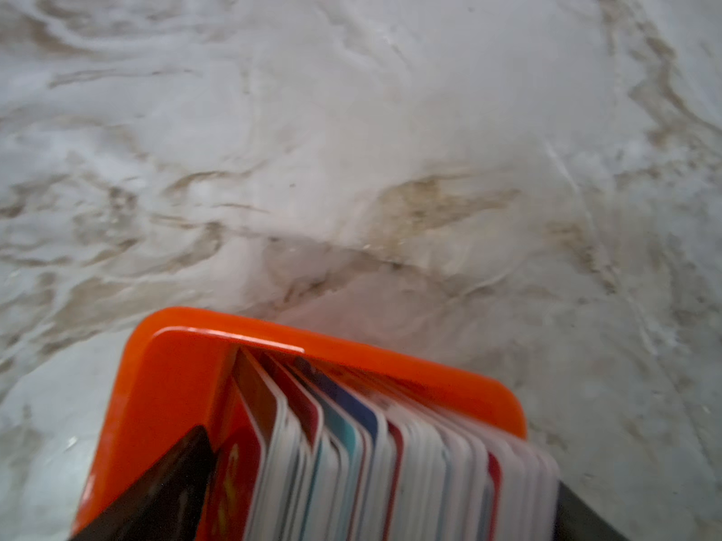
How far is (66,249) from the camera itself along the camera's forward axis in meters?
0.11

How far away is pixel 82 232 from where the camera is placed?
10.7 cm

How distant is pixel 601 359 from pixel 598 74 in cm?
11.1

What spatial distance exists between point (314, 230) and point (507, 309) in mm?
79

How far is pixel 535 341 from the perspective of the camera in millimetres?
118

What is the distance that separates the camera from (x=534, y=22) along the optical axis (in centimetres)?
13.3

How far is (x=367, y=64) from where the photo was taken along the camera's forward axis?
0.12 m

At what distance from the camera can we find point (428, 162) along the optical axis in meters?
0.12

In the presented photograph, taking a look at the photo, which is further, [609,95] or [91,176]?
[609,95]

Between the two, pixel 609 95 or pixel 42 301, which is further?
pixel 609 95

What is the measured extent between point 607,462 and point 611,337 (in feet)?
0.14

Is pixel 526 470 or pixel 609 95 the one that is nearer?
pixel 526 470

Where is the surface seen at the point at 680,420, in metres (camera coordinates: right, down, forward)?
(0.119, 0.053, 0.120)

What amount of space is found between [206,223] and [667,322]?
181 millimetres

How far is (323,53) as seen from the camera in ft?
0.40

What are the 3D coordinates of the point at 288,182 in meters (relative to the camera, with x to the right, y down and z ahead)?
(-0.028, -0.032, 0.116)

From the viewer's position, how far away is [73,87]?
0.368 feet
